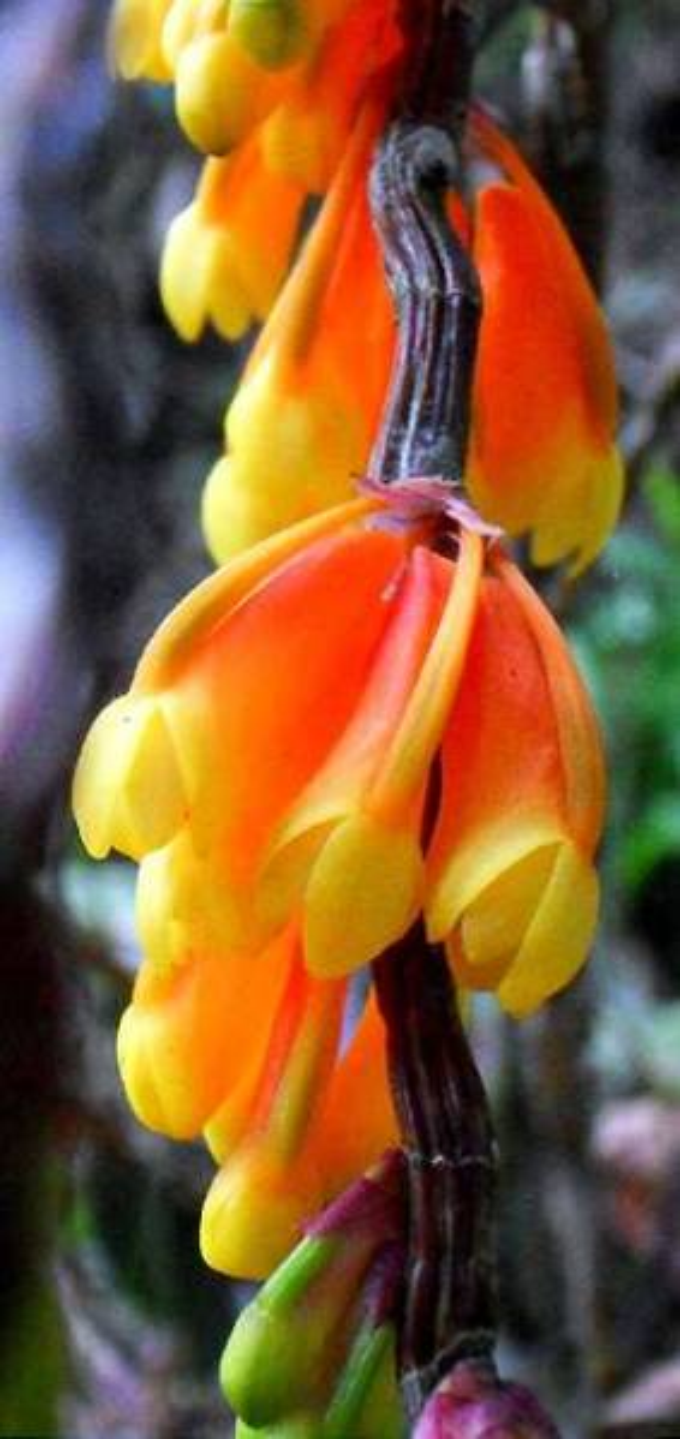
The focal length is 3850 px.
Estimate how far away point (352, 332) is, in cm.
25.9
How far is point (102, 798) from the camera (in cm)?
20.8
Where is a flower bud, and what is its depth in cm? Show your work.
Location: (327, 1324)
Edge pixels: (287, 1437), (388, 1154)
Size in the image = √((388 − 287)² + (1437 − 1154)²) = 300 px
Physical size ≈ 1.6 cm
Distance from the camera = focal length × physical size ÷ size in the image = 3850 × 1.6 ÷ 300 = 20.5 cm
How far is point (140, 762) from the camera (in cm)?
20.6
